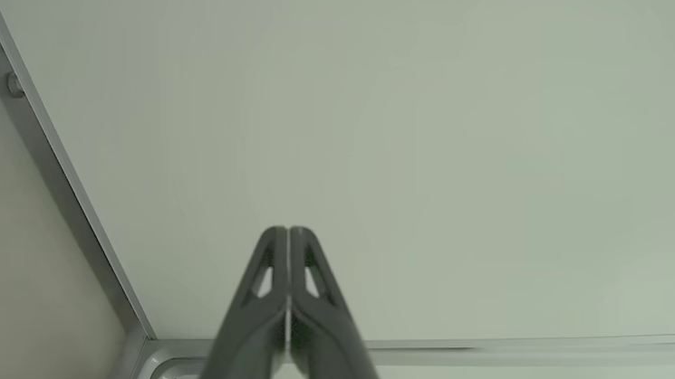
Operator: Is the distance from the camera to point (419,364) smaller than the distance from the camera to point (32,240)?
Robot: no
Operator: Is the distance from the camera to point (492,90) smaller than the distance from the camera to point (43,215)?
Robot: yes
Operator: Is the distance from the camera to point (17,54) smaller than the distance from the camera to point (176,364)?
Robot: yes
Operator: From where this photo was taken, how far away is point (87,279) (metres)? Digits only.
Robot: 0.751
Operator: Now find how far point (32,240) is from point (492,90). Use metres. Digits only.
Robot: 0.681
